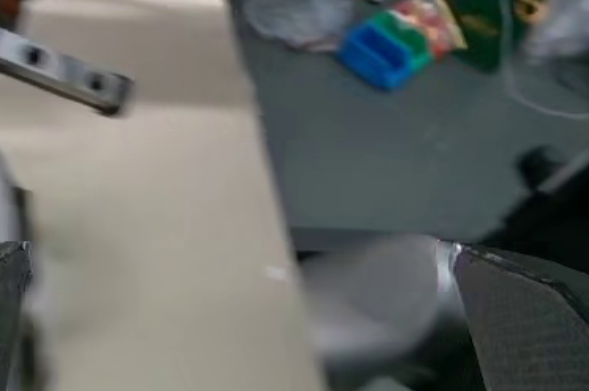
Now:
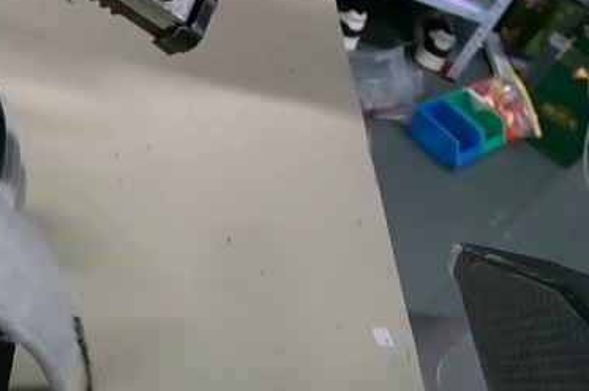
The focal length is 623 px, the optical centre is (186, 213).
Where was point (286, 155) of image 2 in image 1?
[193, 150]
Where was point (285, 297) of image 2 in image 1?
[200, 256]
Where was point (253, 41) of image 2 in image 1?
[160, 59]
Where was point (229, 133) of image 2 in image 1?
[149, 141]
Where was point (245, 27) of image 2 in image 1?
[153, 48]
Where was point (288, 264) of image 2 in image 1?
[201, 233]
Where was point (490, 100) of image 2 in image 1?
[413, 18]
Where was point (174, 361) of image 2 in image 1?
[130, 312]
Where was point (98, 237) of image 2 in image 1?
[66, 236]
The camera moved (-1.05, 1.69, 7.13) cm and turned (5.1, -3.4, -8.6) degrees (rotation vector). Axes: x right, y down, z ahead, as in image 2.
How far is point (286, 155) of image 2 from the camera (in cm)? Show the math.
Same point in image 1: (193, 150)
Lens distortion: small
Without the rotation = (193, 150) rotated by (-5.1, 3.4, 8.6) degrees = (235, 210)
Disparity in y = 210 − 155 = 55 px
Pixels from centre = 210 − 213 = -3 px
Depth = (focal length × move down − pixels from centre × move ahead) / disparity = (623 × 1.69 − (-3) × 7.13) / 55 = (1052.87 − (-21.39)) / 55 = 1074.26 / 55 = 19.5 cm
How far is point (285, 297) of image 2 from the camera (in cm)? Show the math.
Same point in image 1: (200, 256)
Lens distortion: small
Without the rotation = (200, 256) rotated by (-5.1, 3.4, 8.6) degrees = (226, 317)
Disparity in x = 226 − 285 = -59 px
Pixels from centre = 226 − 186 = 40 px
Depth = (focal length × move right − pixels from centre × move ahead) / disparity = (623 × (-1.05) − 40 × 7.13) / (-59) = (-654.15 − 285.2) / (-59) = -939.35 / (-59) = 15.9 cm
